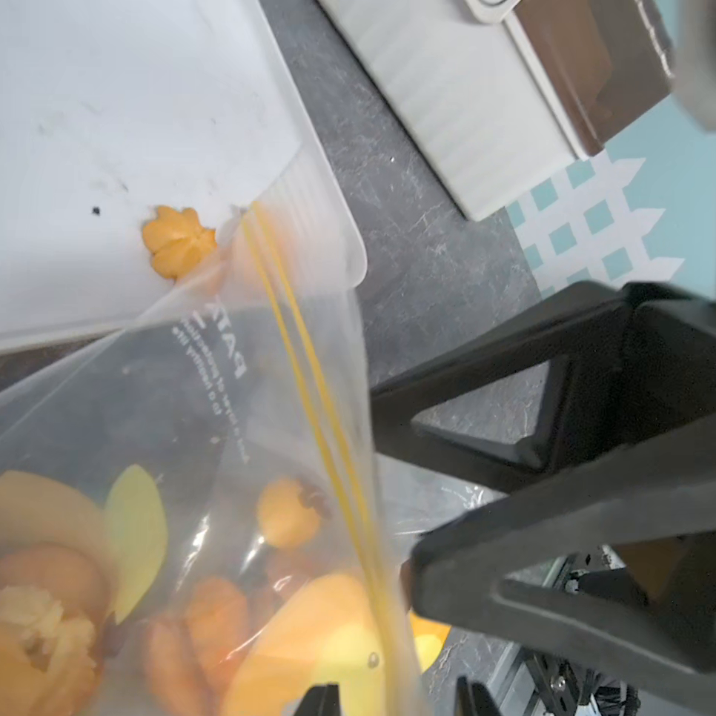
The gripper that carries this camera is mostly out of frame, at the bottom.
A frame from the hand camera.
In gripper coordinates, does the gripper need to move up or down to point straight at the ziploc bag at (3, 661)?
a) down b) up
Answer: a
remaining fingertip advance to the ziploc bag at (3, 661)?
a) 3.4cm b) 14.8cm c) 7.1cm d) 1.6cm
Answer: a
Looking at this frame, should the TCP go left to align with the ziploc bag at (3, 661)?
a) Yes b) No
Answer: a
